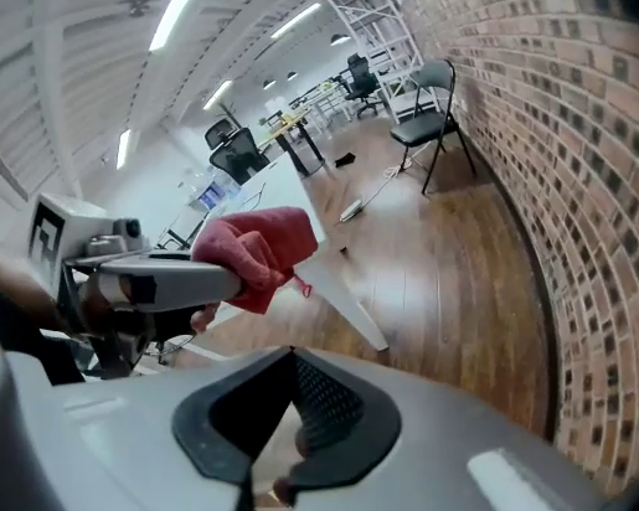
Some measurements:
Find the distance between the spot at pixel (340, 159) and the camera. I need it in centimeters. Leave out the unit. 229
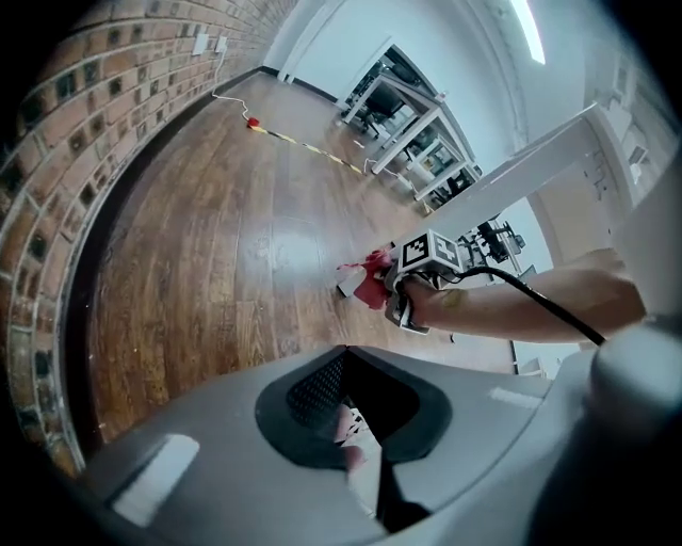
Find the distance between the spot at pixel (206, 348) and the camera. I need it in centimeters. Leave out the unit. 28
